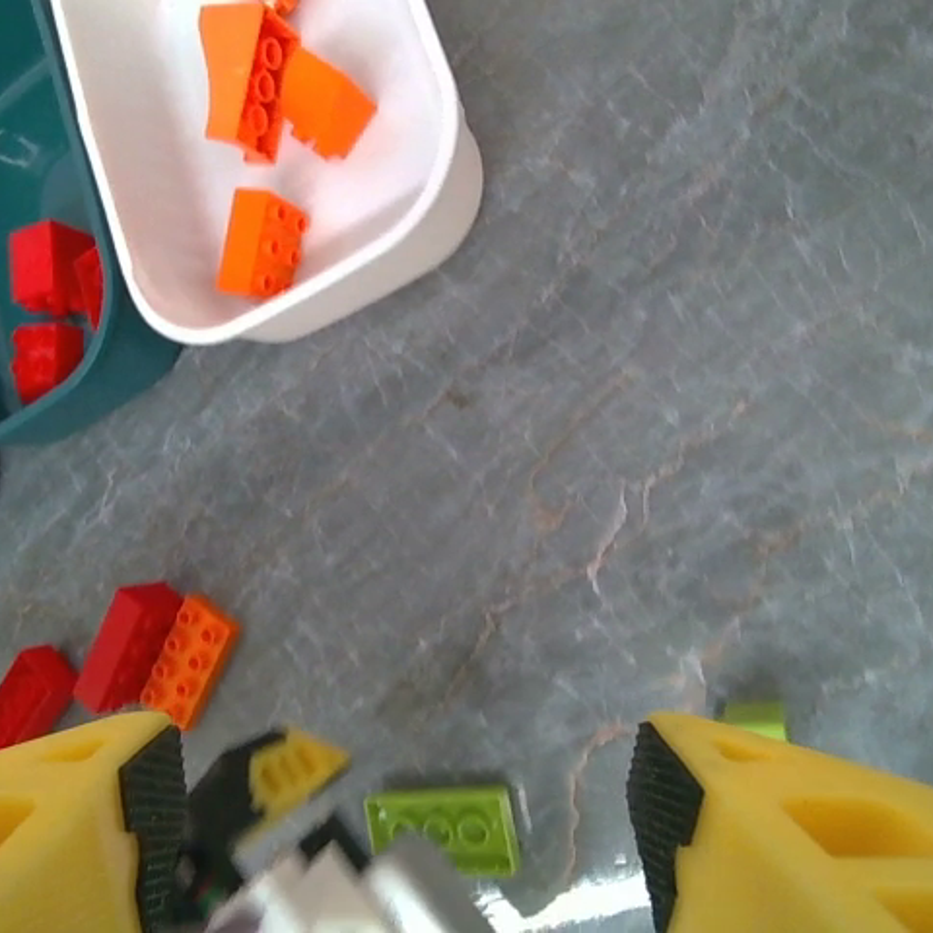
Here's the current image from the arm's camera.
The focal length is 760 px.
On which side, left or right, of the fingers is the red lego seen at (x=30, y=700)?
left
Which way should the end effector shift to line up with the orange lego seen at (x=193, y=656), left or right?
Left.
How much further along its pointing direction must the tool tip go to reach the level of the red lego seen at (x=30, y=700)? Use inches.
Approximately 9.5 inches.
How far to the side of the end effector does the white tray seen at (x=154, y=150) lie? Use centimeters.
It's 12.4 centimeters left.
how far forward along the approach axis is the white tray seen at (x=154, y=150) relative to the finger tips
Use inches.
About 13.2 inches.
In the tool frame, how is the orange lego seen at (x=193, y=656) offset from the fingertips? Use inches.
The gripper should go 4.1 inches left, 7.0 inches down and 8.8 inches forward.
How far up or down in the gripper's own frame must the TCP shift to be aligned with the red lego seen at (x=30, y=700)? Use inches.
The TCP, moving up or down in the end effector's frame to center on the red lego seen at (x=30, y=700), needs to go 8.8 inches down.
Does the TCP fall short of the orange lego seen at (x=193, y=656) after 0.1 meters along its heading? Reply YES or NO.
YES
